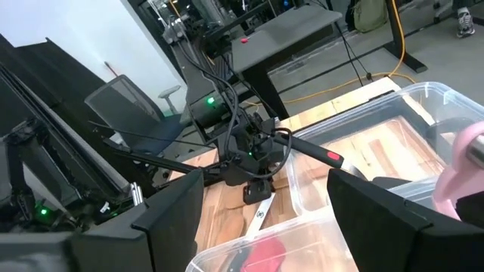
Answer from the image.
The pink handle at pixel column 459, row 182: still ahead of the fingertips after they advance 4.5 in in the direction they face?
Answer: no
Operator question: is the pink handle at pixel column 459, row 182 on the right of the gripper?
Answer: yes
